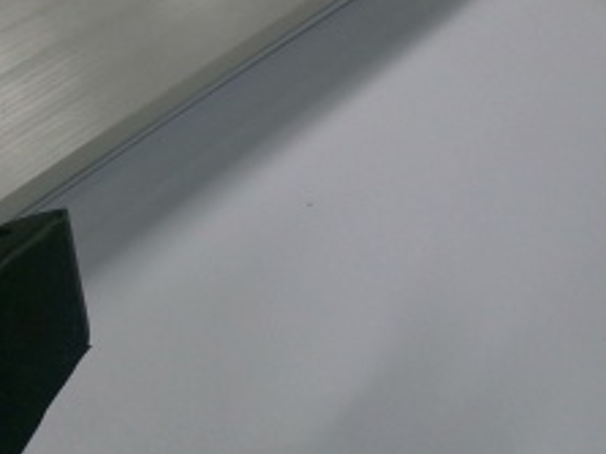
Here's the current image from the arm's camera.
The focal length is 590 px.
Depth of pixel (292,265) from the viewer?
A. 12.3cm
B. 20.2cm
B
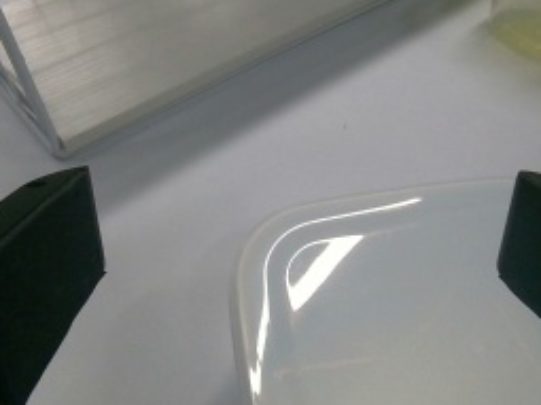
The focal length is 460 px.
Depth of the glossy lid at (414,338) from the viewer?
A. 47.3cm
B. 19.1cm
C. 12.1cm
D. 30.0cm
B
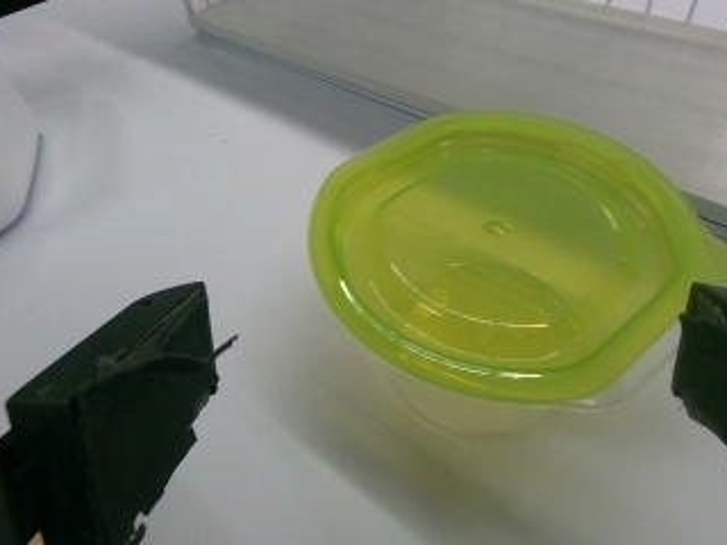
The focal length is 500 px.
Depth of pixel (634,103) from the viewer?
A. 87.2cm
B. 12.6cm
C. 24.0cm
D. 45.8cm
C
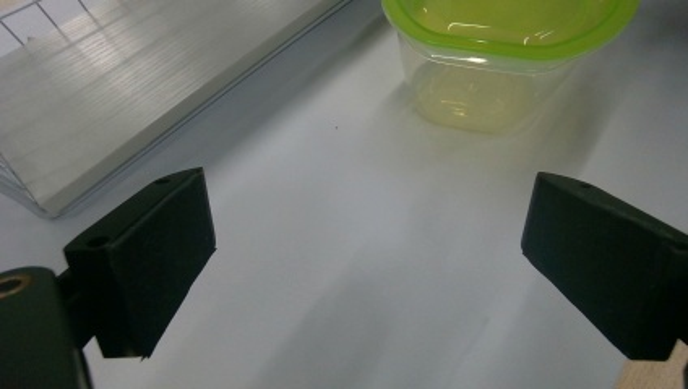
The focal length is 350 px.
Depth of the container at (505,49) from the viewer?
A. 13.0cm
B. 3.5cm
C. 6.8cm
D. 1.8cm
A
